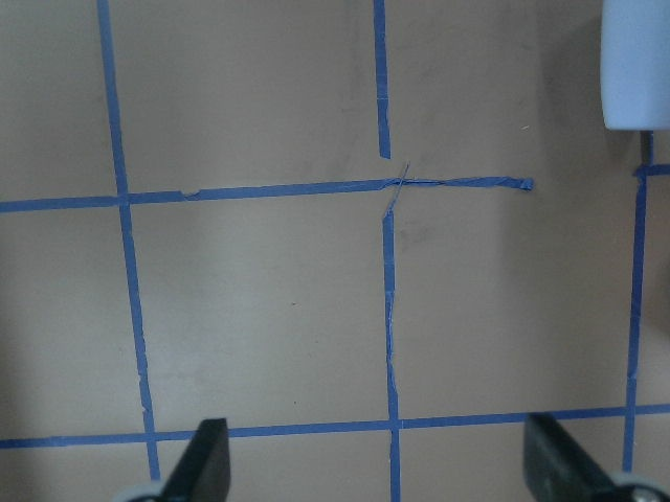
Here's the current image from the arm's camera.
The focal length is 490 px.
The distance from the camera to the surface at (203, 270) is 18.1 inches.
The distance from the camera to the surface at (340, 378) is 18.7 inches.
The distance between the lens and the surface at (399, 238) is 17.9 inches.
